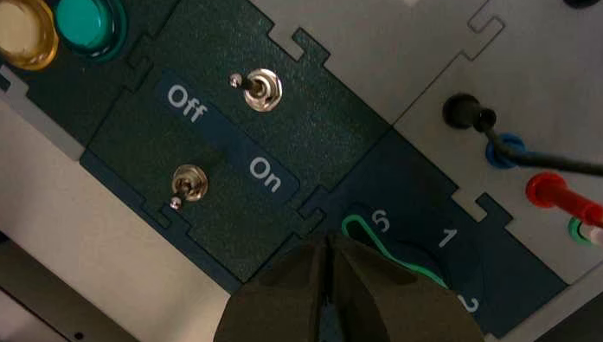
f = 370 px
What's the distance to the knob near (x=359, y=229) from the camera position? That's 16 centimetres.
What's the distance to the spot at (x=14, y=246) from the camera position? That's 45 centimetres.
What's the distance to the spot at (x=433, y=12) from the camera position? That's 14 centimetres.
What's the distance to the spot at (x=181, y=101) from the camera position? That's 16 centimetres.
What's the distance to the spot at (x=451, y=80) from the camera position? That's 14 centimetres.
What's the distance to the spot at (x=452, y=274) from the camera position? That's 16 centimetres.
